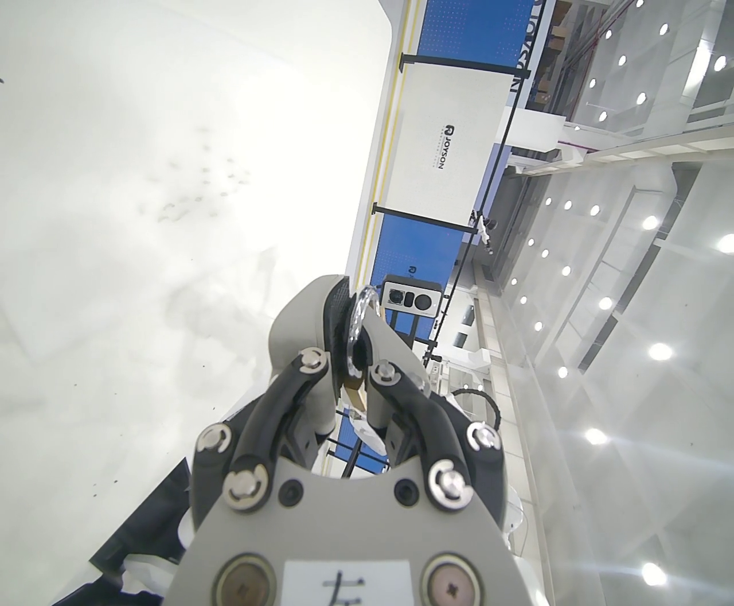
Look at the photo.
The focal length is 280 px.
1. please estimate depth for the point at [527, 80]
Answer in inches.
That's 97.3 inches.
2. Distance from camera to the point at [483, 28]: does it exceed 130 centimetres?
Yes.
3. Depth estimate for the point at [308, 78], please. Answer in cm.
Depth: 31.0 centimetres.
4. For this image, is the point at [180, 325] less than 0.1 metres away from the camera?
No.
